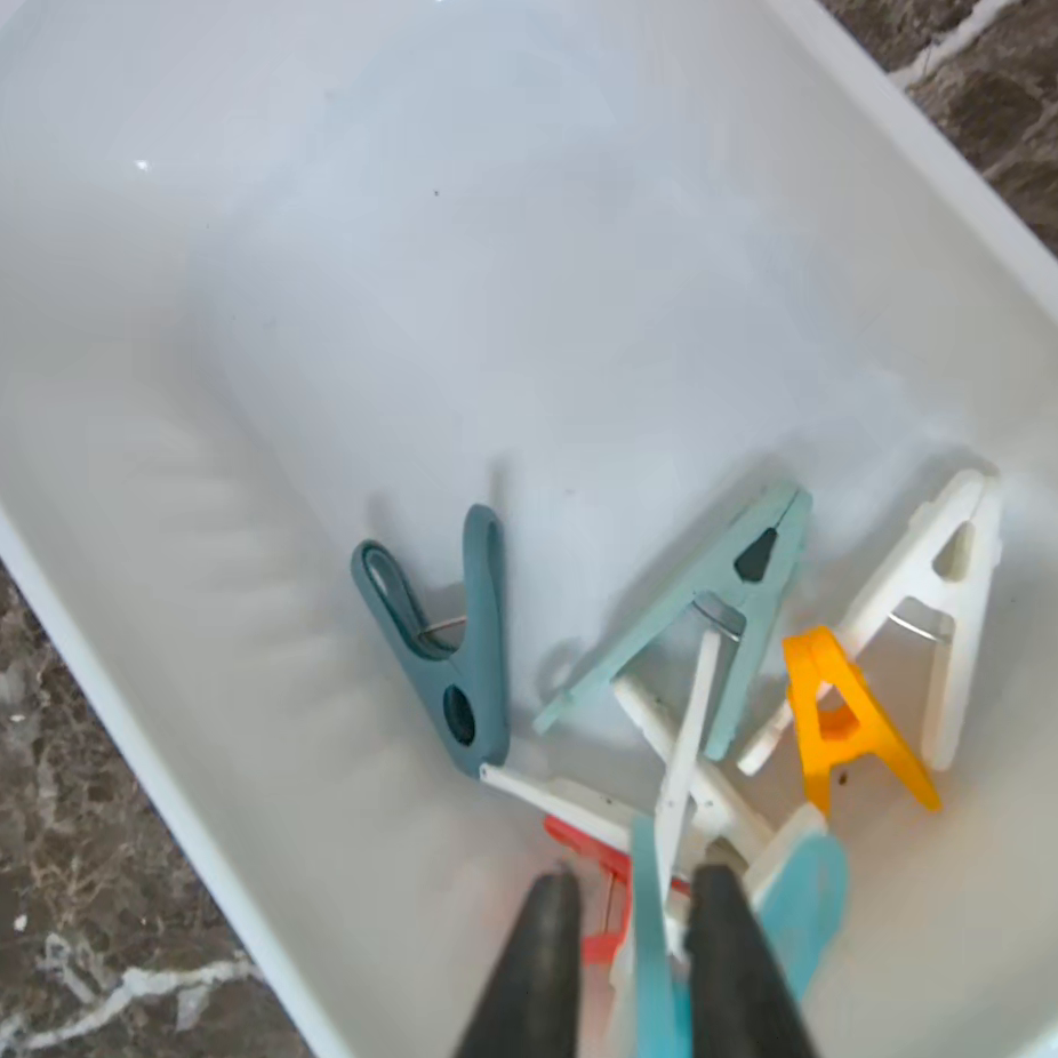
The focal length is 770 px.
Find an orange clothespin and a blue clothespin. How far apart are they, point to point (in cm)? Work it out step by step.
Orange clothespin: at (844, 734), depth ≈ 15.8 cm
Blue clothespin: at (456, 676), depth ≈ 17.6 cm
Gap in the image plane ≈ 8.4 cm
Depth gap = 17.6 - 15.8 = 1.8 cm
Straight-line distance = √(gap in the image plane² + depth gap²) = √(8.4² + 1.8²) = 8.6 cm
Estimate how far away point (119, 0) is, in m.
0.155
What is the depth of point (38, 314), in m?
0.167
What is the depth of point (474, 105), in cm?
19.7
